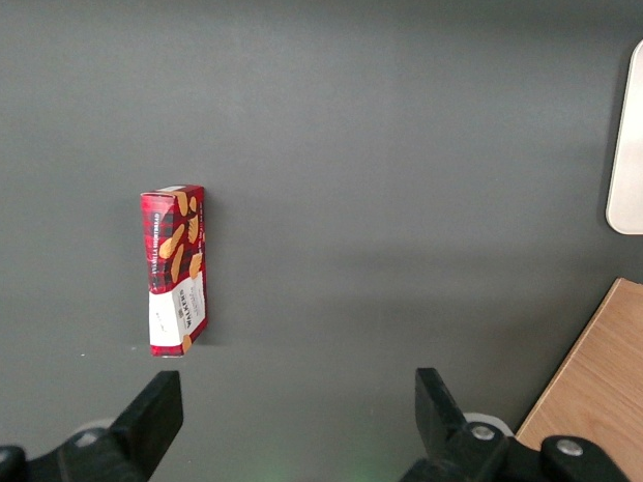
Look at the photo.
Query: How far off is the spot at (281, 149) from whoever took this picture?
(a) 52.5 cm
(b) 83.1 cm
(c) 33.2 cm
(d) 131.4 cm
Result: (a)
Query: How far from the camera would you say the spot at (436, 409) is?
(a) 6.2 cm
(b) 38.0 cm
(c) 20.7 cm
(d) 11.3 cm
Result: (d)
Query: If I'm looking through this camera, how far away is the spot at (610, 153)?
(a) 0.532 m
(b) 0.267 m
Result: (a)
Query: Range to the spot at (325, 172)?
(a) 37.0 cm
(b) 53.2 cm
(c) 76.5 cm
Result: (b)
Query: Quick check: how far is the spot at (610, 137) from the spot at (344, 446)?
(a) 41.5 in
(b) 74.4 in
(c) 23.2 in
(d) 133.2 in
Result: (c)
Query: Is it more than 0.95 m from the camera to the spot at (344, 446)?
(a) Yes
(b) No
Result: (b)
